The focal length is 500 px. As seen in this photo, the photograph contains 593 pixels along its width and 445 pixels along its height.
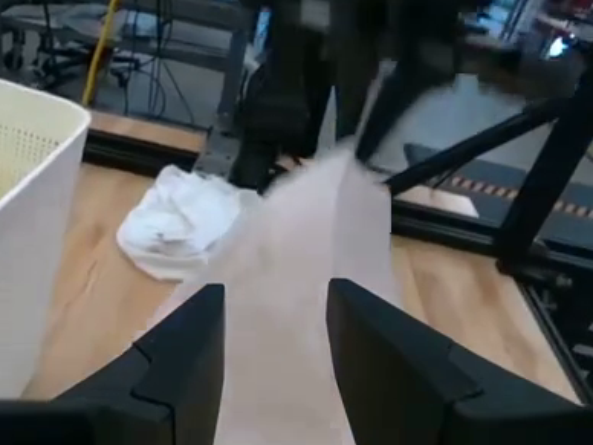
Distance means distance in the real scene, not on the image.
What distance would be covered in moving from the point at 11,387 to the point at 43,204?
15.1cm

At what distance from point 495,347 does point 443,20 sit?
0.401 meters

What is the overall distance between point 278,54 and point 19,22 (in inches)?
93.08

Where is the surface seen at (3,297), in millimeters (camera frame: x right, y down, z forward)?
(-147, 38, 233)

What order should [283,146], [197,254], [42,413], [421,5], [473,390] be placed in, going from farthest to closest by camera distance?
[283,146] → [197,254] → [421,5] → [473,390] → [42,413]

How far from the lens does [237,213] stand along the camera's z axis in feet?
1.900

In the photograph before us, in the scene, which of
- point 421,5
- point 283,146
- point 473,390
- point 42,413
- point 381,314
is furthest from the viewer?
point 283,146

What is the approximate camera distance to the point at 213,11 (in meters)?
2.032

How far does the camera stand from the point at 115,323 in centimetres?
43.7

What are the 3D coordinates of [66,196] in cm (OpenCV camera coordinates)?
(-13.6, -1.5, 27.8)

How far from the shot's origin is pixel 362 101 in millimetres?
276

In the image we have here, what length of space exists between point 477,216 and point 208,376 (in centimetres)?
75.9

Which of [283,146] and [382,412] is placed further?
[283,146]

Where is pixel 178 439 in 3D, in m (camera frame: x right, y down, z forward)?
(-0.014, 0.026, 0.058)

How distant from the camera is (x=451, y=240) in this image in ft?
2.335

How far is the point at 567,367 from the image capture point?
1.816 feet

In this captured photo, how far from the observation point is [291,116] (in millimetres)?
604

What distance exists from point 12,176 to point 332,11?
0.220 metres

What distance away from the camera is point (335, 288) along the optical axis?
103mm

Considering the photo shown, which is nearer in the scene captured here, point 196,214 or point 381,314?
point 381,314

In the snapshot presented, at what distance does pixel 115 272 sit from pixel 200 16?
1.816 metres

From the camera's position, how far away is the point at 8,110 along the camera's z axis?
283 millimetres

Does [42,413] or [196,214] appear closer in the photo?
[42,413]
